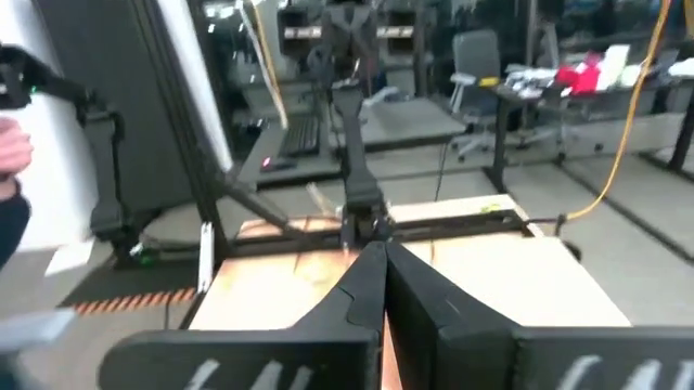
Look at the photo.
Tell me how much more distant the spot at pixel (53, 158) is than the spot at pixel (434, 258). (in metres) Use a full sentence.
The difference in camera distance, the spot at pixel (53, 158) minus the spot at pixel (434, 258), is 1.8 meters.
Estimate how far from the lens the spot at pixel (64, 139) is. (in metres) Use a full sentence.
From the viewpoint of this photo, the spot at pixel (64, 139) is 2.6 meters away.
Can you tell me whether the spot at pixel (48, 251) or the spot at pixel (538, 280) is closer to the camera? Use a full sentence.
Between the spot at pixel (48, 251) and the spot at pixel (538, 280), the one closer to the camera is the spot at pixel (538, 280).
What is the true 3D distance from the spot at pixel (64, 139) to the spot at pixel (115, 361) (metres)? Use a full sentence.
The real-world distance between the spot at pixel (64, 139) and the spot at pixel (115, 361) is approximately 3.4 meters.
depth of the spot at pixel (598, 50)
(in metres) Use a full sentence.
Looking through the camera, the spot at pixel (598, 50) is about 2.3 meters away.
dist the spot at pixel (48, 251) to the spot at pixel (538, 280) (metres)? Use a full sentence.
Going straight from the spot at pixel (48, 251) to the spot at pixel (538, 280) covers 3.5 meters.
